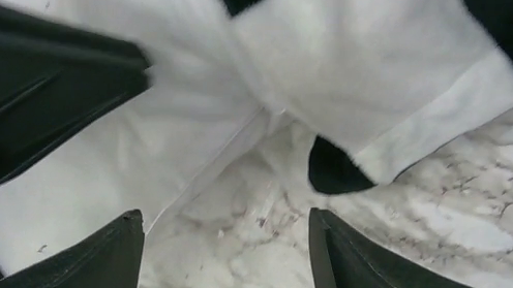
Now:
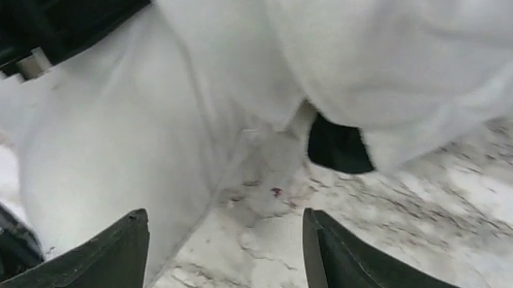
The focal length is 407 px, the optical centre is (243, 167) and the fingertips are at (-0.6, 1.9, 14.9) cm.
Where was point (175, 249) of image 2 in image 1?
[172, 275]
